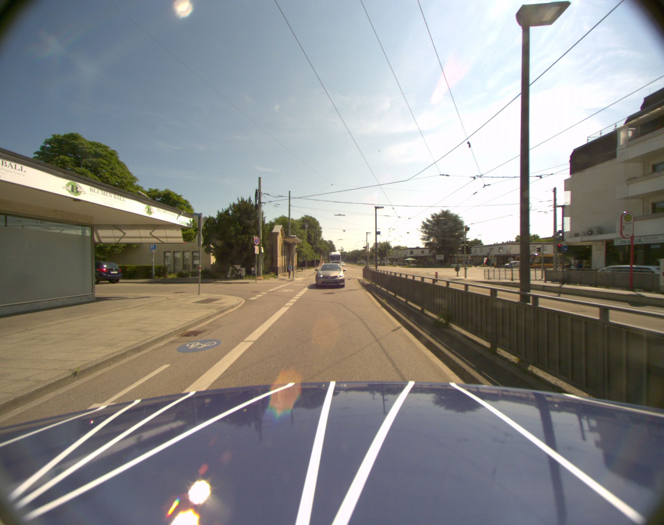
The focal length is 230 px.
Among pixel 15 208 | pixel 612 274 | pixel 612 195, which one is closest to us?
pixel 15 208

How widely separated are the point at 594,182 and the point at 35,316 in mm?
35959

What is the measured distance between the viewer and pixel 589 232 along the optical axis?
20.8 meters

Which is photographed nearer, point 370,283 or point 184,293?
point 184,293

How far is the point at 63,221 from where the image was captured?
7.42 m

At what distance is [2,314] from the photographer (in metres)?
6.04

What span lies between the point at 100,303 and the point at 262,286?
827 centimetres

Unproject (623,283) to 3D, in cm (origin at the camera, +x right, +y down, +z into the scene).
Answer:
(1368, 88, 1099)

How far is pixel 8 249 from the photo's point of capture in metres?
6.18

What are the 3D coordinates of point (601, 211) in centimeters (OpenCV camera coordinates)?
(2344, -463, 2037)

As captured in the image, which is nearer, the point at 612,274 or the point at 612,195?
the point at 612,274

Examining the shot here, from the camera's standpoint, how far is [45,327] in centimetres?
565

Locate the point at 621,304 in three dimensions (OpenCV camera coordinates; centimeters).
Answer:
(1133, 155, 916)

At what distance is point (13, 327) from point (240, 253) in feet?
46.1

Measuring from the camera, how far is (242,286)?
15.8m

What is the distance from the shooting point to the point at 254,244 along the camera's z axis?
64.9ft

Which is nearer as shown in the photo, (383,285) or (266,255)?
(383,285)

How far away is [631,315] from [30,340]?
16.1 metres

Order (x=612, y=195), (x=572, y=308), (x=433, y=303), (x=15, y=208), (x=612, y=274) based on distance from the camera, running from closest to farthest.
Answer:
1. (x=433, y=303)
2. (x=15, y=208)
3. (x=572, y=308)
4. (x=612, y=274)
5. (x=612, y=195)

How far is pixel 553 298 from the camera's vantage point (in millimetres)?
10873

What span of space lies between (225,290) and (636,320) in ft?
54.4

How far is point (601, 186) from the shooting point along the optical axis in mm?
20344

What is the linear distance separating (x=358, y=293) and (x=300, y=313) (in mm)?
4983
